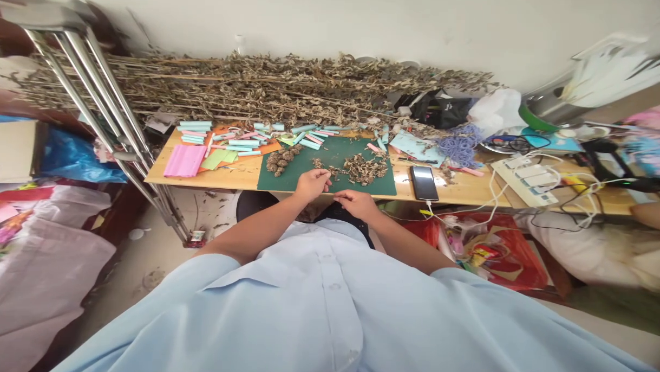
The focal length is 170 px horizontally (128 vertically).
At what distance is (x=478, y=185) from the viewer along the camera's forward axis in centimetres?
70.0

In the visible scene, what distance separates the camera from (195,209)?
3.476ft

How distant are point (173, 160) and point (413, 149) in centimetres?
80.9

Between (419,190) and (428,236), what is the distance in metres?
0.419

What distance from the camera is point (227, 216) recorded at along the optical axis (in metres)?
1.077

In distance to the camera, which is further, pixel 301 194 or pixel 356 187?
pixel 356 187

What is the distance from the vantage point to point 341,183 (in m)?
0.565

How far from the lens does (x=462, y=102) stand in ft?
2.173

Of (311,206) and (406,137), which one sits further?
(311,206)

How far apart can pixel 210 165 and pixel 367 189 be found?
51.3cm

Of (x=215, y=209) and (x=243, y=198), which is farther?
(x=215, y=209)

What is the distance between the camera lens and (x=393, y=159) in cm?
65.8

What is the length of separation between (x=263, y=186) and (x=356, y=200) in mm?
287

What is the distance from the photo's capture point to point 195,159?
0.475 meters

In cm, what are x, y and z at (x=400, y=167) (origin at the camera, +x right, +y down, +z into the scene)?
(24.3, -8.4, 64.7)

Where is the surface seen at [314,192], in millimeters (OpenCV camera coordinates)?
(-42, 23, 458)

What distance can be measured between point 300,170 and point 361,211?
0.245 m

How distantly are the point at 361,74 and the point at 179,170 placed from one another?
28.45 inches

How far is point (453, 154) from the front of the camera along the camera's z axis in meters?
0.668

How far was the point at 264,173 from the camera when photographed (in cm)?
52.6

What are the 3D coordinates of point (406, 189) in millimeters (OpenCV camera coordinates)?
(250, 14, 616)

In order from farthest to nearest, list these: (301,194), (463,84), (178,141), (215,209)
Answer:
(215,209) > (463,84) > (178,141) > (301,194)

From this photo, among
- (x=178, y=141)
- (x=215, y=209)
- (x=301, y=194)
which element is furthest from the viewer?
(x=215, y=209)
